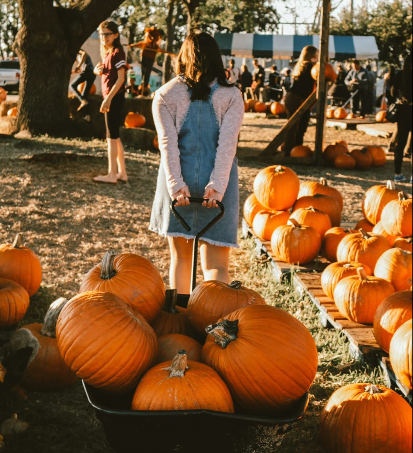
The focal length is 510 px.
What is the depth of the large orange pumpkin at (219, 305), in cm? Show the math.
Endpoints: (193, 328), (258, 293)
True span ≈ 29.4 cm
Span in the image = sqrt((258 - 193)^2 + (328 - 293)^2) = 74 px
Distance = focal length * true span / span in the image = 510 * 29.4 / 74 = 202.6 cm
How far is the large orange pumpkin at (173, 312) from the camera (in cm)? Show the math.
Endpoints: (170, 289), (170, 334)
True span ≈ 18.9 cm
Span in the image = 334 - 289 = 45 px
Distance = focal length * true span / span in the image = 510 * 18.9 / 45 = 214.2 cm
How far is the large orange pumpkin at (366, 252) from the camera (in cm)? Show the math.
Endpoints: (342, 238), (389, 249)
True span ≈ 35.5 cm
Span in the image = sqrt((389 - 342)^2 + (249 - 238)^2) = 48 px
Distance = focal length * true span / span in the image = 510 * 35.5 / 48 = 377.2 cm
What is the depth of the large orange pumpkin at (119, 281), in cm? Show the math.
Endpoints: (87, 272), (163, 305)
True span ≈ 33.5 cm
Span in the image = sqrt((163 - 87)^2 + (305 - 272)^2) = 83 px
Distance = focal length * true span / span in the image = 510 * 33.5 / 83 = 205.8 cm
